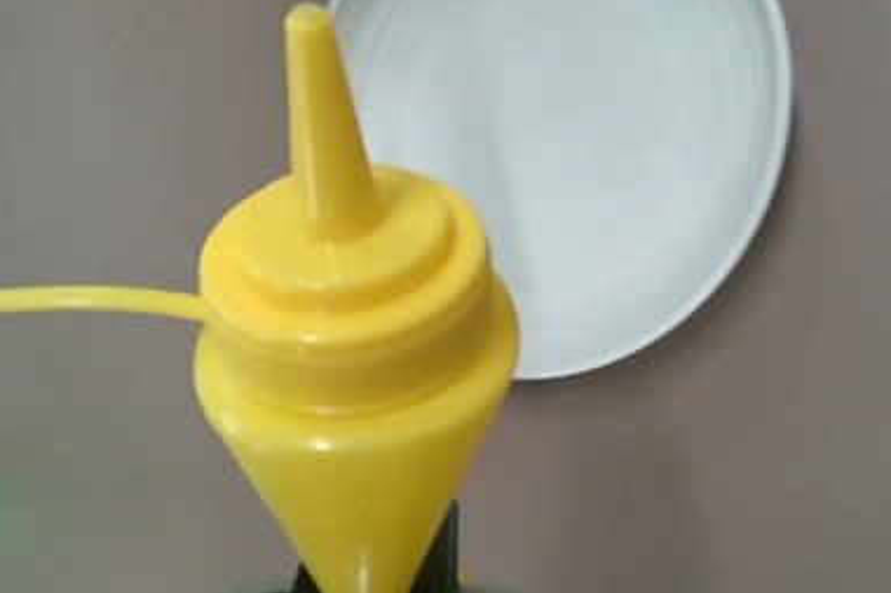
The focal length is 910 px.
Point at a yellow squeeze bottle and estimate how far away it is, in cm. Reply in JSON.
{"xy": [362, 341], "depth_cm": 10.8}
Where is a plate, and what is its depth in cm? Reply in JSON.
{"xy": [566, 31], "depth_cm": 35.0}
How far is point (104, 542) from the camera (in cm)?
47.0
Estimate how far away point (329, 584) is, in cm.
12.2
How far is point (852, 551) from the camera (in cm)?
29.5
